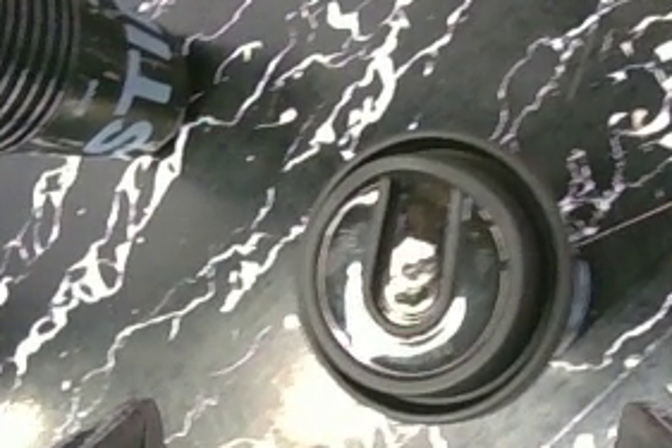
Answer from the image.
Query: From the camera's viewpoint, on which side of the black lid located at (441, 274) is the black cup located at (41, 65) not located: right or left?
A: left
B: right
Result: B: right
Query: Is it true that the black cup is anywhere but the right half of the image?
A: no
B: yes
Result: B: yes
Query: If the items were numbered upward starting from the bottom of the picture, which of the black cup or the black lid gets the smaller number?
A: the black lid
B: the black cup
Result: A: the black lid
